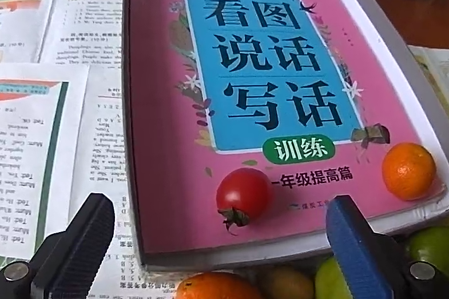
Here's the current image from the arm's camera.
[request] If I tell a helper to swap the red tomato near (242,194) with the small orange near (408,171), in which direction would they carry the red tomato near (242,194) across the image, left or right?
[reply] right
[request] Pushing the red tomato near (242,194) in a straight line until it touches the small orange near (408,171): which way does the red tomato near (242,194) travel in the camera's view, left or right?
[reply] right
